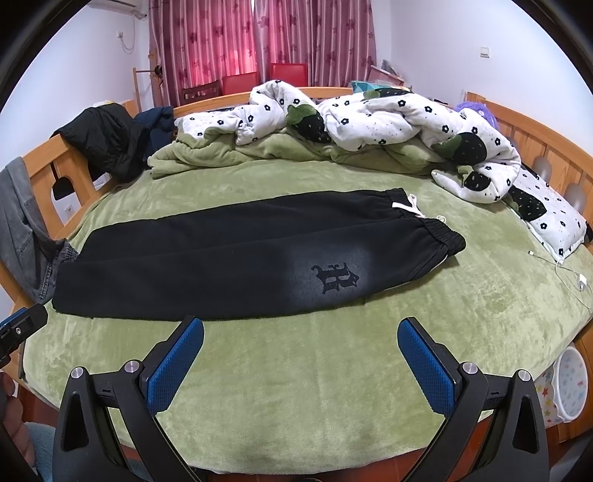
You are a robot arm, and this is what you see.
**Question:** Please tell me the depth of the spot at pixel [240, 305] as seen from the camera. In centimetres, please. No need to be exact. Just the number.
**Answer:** 33

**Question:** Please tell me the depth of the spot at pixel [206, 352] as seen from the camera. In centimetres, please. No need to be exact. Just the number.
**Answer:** 28

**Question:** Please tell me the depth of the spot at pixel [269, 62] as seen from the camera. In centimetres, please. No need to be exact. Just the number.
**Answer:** 166

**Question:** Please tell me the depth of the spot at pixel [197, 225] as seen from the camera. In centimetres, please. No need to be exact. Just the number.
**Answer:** 50

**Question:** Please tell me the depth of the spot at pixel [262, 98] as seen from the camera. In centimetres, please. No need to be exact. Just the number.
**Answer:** 69

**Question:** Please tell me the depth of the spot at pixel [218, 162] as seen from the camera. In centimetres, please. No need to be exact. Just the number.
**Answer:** 77

